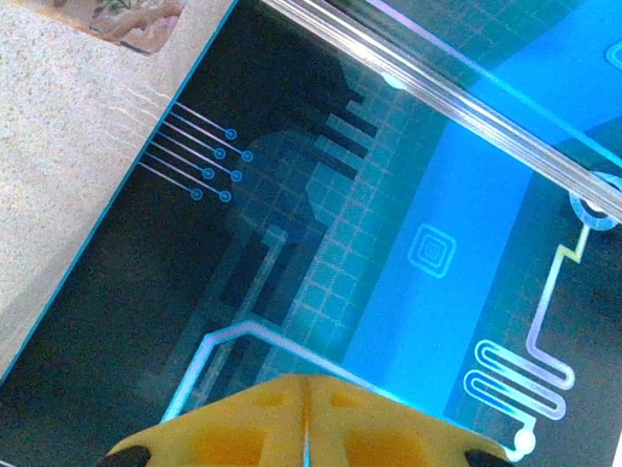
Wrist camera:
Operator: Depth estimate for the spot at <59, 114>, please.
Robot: 32.7 centimetres
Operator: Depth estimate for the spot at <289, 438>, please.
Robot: 6.6 centimetres
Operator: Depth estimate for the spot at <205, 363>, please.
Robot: 67.2 centimetres
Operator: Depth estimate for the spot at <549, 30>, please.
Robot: 63.8 centimetres
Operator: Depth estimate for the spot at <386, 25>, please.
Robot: 76.2 centimetres
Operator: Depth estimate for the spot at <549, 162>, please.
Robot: 86.2 centimetres
